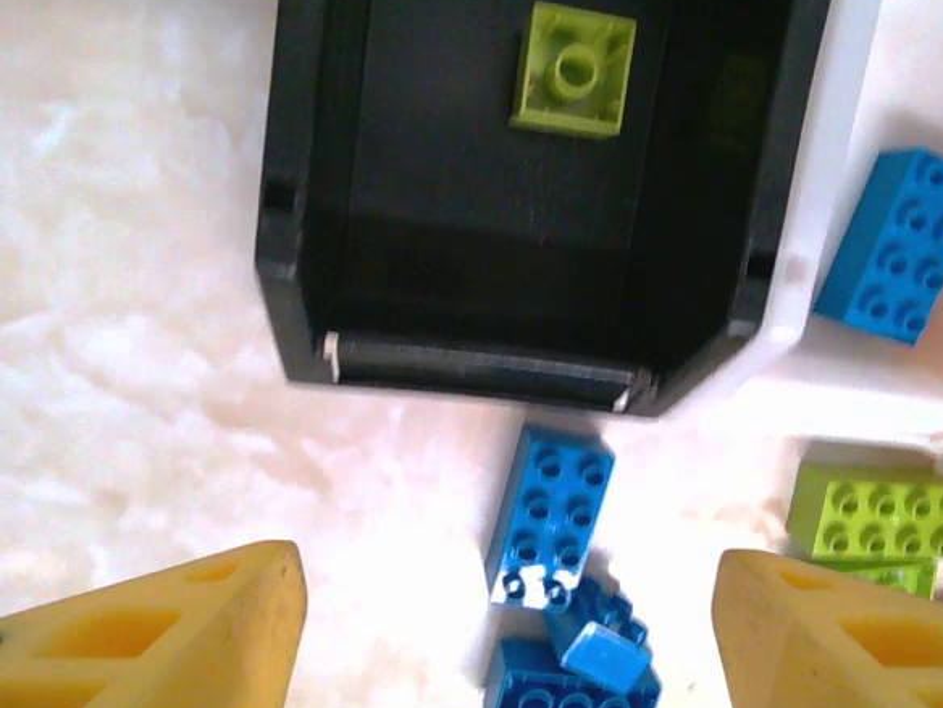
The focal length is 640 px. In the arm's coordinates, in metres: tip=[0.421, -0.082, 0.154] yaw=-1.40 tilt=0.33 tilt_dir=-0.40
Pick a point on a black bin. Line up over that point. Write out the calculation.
Black bin: pixel (305, 162)
Where the gripper would land: (449, 395)
Offset right in the picture ~ -0.034 m
Offset up in the picture ~ 0.064 m
Picture right, in the arm's axes = (cos(yaw), sin(yaw)) = (cos(-1.40), sin(-1.40)) = (0.170, -0.985)
Picture up, in the arm's axes = (-sin(yaw), cos(yaw)) = (0.985, 0.170)
Move = offset right * picture right + offset up * picture up = -0.034 * (0.170, -0.985) + 0.064 * (0.985, 0.170) = (0.057, 0.044) m
Target = tip + move = (0.421, -0.082) + (0.057, 0.044) = (0.478, -0.038) m
Length of the move = sqrt(0.057**2 + 0.044**2) = 0.072 m
Lined up before moving (within 0.02 m)? 0.072 >= 0.02, so no
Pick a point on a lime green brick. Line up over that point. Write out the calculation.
Lime green brick: pixel (572, 68)
Where the gripper would land: (449, 395)
Offset right in the picture ~ 0.040 m
Offset up in the picture ~ 0.099 m
Picture right, in the arm's axes = (cos(yaw), sin(yaw)) = (cos(-1.40), sin(-1.40)) = (0.170, -0.985)
Picture up, in the arm's axes = (-sin(yaw), cos(yaw)) = (0.985, 0.170)
Move = offset right * picture right + offset up * picture up = 0.040 * (0.170, -0.985) + 0.099 * (0.985, 0.170) = (0.104, -0.023) m
Target = tip + move = (0.421, -0.082) + (0.104, -0.023) = (0.525, -0.105) m
Length of the move = sqrt(0.104**2 + (-0.023)**2) = 0.107 m
Lined up before moving (within 0.02 m)? 0.107 >= 0.02, so no
